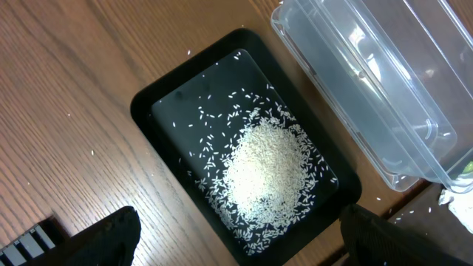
> Before grasping the black tray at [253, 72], does the gripper need to go left? (Y/N)
N.
> Would the gripper still be short of the black tray after advancing 0.2 meters in the direction it points? (Y/N)
Y.
